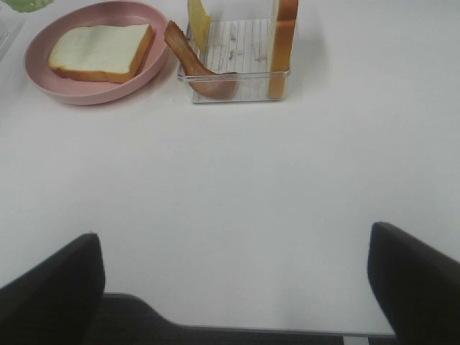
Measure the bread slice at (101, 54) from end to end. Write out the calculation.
Actual size ≈ 13.4 cm
Opposite edges: (49, 56), (144, 53)
Apparent size = √((144 - 49)² + (56 - 53)²) = 95 px
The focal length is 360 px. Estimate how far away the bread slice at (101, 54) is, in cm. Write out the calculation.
Distance = focal length · actual size / apparent size = 360 · 13.4 / 95 = 50.8 cm
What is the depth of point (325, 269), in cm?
32.4
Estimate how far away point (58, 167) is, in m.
0.421
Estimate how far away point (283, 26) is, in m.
0.362
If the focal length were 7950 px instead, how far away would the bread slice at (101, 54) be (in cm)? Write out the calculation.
Distance = focal length · actual size / apparent size = 7950 · 13.4 / 95 = 1121.4 cm
